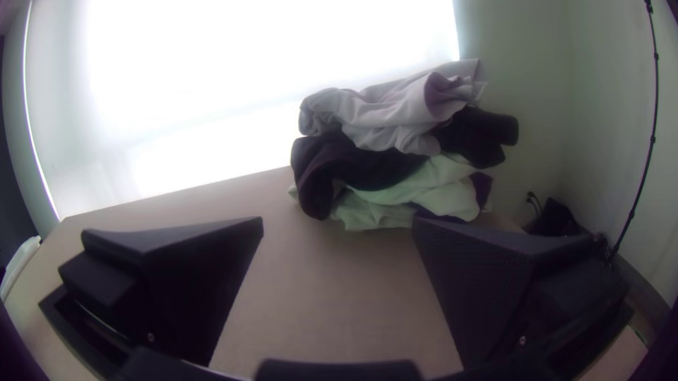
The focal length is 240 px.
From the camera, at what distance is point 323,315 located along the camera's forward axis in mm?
192

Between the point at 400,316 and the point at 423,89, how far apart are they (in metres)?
0.20

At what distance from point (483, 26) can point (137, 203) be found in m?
1.11

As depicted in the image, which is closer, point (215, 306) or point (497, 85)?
point (215, 306)

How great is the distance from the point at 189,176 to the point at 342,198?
1.863ft

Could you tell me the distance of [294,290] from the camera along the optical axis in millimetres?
224

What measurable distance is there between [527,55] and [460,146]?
2.189 ft

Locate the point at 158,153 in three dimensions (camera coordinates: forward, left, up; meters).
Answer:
(0.597, 0.559, 0.026)

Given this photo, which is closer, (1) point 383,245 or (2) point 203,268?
(2) point 203,268

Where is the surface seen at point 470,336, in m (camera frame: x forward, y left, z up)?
(0.057, -0.044, -0.059)

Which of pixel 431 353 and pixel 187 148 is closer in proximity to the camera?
pixel 431 353

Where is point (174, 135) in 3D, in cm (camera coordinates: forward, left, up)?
(59.4, 49.0, 7.9)

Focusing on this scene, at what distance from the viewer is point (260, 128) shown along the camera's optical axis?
0.65m

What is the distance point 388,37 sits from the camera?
0.63m

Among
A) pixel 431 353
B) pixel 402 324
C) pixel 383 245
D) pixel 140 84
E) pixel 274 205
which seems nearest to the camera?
pixel 431 353

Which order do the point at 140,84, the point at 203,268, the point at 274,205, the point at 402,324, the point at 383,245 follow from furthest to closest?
the point at 140,84
the point at 274,205
the point at 383,245
the point at 402,324
the point at 203,268

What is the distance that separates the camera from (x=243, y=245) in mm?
87

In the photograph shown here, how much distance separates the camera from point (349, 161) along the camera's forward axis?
0.917 ft

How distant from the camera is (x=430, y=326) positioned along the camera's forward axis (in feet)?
0.53

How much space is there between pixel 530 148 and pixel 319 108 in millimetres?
789

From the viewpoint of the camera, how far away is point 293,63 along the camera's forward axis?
609 millimetres

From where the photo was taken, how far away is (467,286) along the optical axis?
6.3 cm

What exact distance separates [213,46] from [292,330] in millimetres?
665
